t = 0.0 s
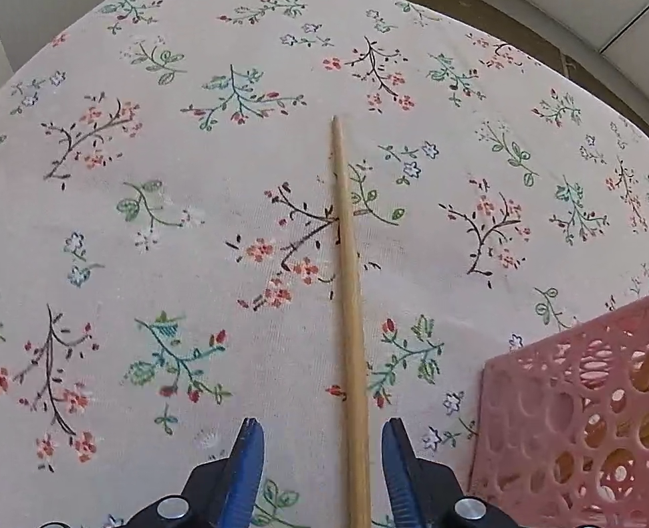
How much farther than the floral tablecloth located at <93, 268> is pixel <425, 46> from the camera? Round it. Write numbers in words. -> Nine centimetres.
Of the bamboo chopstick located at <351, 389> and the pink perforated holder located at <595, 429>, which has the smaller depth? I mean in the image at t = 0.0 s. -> The pink perforated holder.
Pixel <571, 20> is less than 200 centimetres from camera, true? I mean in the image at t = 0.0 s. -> Yes.
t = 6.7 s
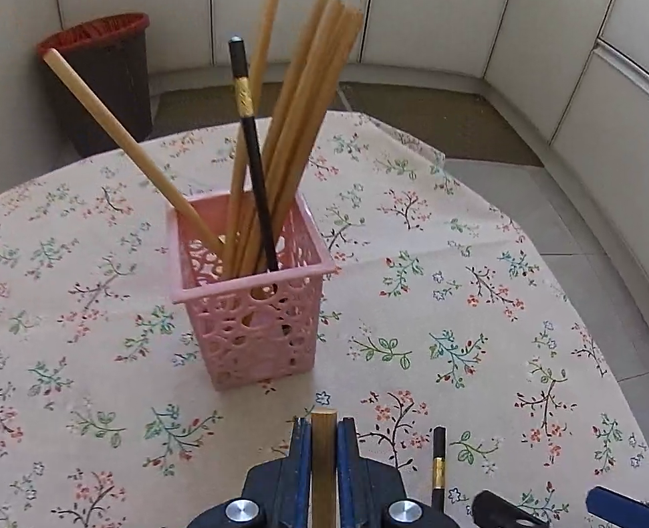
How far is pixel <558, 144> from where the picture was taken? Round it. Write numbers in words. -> Eighty-nine centimetres.
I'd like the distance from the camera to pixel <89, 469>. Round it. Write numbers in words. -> Twenty centimetres.
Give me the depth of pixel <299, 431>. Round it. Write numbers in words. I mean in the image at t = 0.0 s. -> Fourteen centimetres.
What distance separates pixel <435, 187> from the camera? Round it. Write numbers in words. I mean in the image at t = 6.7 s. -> Forty-one centimetres.
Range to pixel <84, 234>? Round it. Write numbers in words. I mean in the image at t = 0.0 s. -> Fifteen centimetres.
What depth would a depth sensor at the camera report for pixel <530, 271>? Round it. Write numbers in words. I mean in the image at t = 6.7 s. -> Thirty-five centimetres.
